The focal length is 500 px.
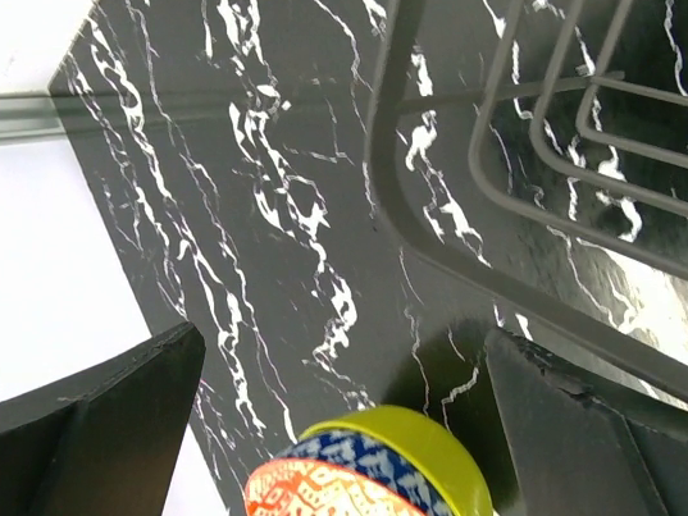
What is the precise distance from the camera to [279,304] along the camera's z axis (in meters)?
0.325

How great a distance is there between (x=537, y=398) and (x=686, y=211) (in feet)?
0.338

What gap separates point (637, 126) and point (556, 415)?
0.397 ft

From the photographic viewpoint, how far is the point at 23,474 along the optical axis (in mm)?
65

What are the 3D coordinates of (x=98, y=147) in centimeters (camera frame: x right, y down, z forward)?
(-20.6, -9.2, 42.0)

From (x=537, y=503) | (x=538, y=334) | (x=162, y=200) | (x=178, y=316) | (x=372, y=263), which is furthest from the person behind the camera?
(x=178, y=316)

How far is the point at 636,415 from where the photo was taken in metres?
0.077

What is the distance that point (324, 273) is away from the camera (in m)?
0.291

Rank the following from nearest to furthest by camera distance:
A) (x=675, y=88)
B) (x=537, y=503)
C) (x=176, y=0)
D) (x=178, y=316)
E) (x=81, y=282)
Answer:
(x=537, y=503)
(x=675, y=88)
(x=176, y=0)
(x=178, y=316)
(x=81, y=282)

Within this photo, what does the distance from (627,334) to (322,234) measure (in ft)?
0.523

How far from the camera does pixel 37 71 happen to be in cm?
41.9

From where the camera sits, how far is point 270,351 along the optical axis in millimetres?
346

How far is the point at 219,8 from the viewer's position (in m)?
0.285

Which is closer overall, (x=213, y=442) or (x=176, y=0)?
(x=176, y=0)

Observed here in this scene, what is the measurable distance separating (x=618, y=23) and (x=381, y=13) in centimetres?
9.9

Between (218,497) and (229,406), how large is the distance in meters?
0.120

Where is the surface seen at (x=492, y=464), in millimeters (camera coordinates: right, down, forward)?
(76, 106, 253)

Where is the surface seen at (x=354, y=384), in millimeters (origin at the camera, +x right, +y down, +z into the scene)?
(6, 77, 302)

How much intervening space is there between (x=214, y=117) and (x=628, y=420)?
0.293 m

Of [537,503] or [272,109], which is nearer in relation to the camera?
[537,503]

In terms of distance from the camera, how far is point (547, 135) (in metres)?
0.193

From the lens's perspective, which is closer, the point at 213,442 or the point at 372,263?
the point at 372,263

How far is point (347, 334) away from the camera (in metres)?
0.293
